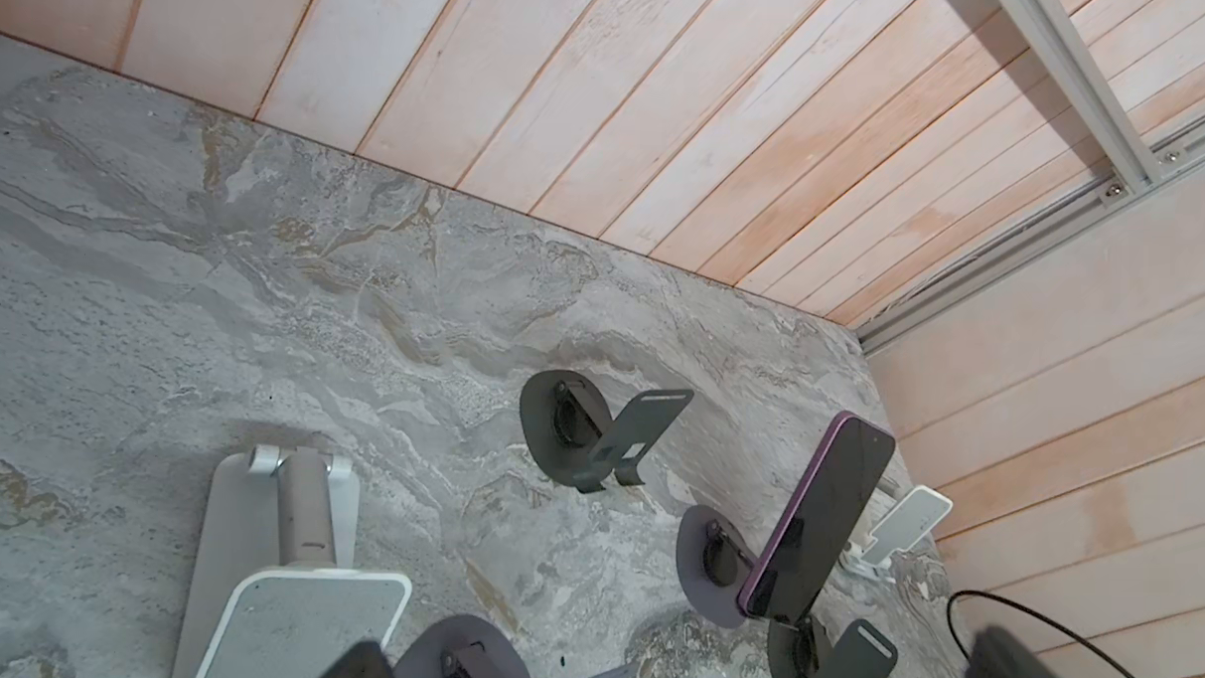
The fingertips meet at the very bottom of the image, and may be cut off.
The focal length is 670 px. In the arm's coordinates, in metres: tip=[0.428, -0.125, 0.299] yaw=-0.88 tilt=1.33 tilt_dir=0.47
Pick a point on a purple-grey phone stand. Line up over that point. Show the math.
Purple-grey phone stand: at (456, 673)
Going straight down, the gripper lands: below the image
Error right in the image ≈ 0.094 m
Error up in the image ≈ 0.082 m
Image right, in the arm's axes = (cos(yaw), sin(yaw)) = (cos(-0.88), sin(-0.88)) = (0.637, -0.771)
Image up, in the arm's axes = (-sin(yaw), cos(yaw)) = (0.771, 0.637)
Move = error right · image right + error up · image up = 0.094 · (0.637, -0.771) + 0.082 · (0.771, 0.637) = (0.123, -0.020) m
Goal = tip + move = (0.428, -0.125) + (0.123, -0.020) = (0.551, -0.145) m
Distance to move = √(0.123² + (-0.020)²) = 0.125 m
Lined up before moving (within 0.02 m)? 0.125 ≥ 0.02, so no
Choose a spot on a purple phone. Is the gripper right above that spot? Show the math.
Purple phone: at (821, 515)
Going straight down, the gripper lands: below the image
Error right in the image ≈ 0.295 m
Error up in the image ≈ 0.192 m
Image right, in the arm's axes = (cos(yaw), sin(yaw)) = (cos(-0.88), sin(-0.88)) = (0.637, -0.771)
Image up, in the arm's axes = (-sin(yaw), cos(yaw)) = (0.771, 0.637)
Move = error right · image right + error up · image up = 0.295 · (0.637, -0.771) + 0.192 · (0.771, 0.637) = (0.336, -0.105) m
Goal = tip + move = (0.428, -0.125) + (0.336, -0.105) = (0.764, -0.230) m
Distance to move = √(0.336² + (-0.105)²) = 0.352 m
Lined up (within 0.02 m)? 0.352 ≥ 0.02, so no
